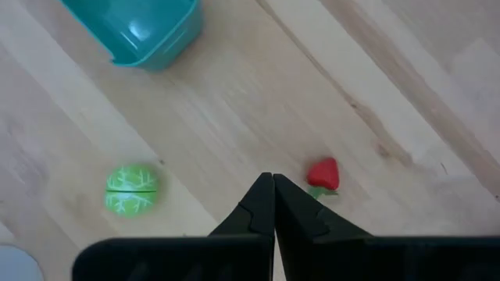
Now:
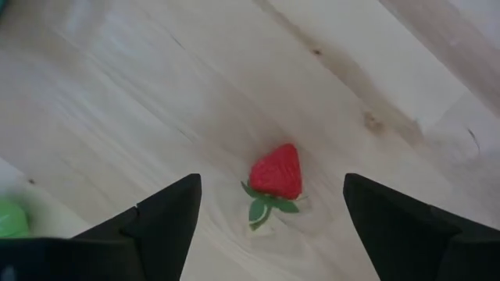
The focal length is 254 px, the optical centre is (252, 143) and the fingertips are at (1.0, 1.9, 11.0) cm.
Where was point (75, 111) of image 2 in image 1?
[200, 120]
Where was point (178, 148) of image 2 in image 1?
[261, 151]
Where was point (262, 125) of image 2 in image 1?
[315, 144]
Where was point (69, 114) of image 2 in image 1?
[196, 121]
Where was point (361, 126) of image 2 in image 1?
[376, 152]
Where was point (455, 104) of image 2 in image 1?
[433, 146]
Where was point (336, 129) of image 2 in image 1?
[360, 152]
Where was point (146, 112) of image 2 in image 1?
[245, 126]
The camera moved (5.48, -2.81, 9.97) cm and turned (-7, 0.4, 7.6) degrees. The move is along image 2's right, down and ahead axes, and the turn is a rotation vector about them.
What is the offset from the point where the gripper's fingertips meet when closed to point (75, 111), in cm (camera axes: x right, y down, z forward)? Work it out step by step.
Match in image 1: (200, 120)
Lens distortion: small
Without the rotation = (200, 120) rotated by (7, -0.4, -7.6) degrees = (193, 96)
Shift in x = 193 - 75 = 118 px
Pixels from centre = 193 - 252 = -59 px
Depth = (focal length * move right - pixels from centre * move ahead) / shift = (254 * 5.48 - (-59) * 9.97) / 118 = (1391.92 - (-588.23)) / 118 = 1980.15 / 118 = 16.8 cm
Right of the camera = (x - centre x) * depth / focal length = (75 - 252) * 16.8 / 254 = -11.7 cm
Down from the camera = (y - centre y) * depth / focal length = (111 - 143) * 16.8 / 254 = -2.1 cm
Offset = (right, down, depth) - fingertips = (-11.7, -2.1, 16.8) - (1.0, 1.9, 11.0) = (-12.7, -4.0, 5.8) cm
Would closing now pinch that exact spot? no
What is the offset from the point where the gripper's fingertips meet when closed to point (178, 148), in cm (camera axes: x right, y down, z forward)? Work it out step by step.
Match in image 1: (261, 151)
Lens distortion: small
Without the rotation = (261, 151) rotated by (7, -0.4, -7.6) degrees = (258, 119)
Shift in x = 258 - 178 = 80 px
Pixels from centre = 258 - 252 = 6 px
Depth = (focal length * move right - pixels from centre * move ahead) / shift = (254 * 5.48 - 6 * 9.97) / 80 = (1391.92 - 59.82) / 80 = 1332.1 / 80 = 16.7 cm
Right of the camera = (x - centre x) * depth / focal length = (178 - 252) * 16.7 / 254 = -4.9 cm
Down from the camera = (y - centre y) * depth / focal length = (148 - 143) * 16.7 / 254 = 0.3 cm
Offset = (right, down, depth) - fingertips = (-4.9, 0.3, 16.7) - (1.0, 1.9, 11.0) = (-5.9, -1.6, 5.7) cm
Would closing now pinch that exact spot? no
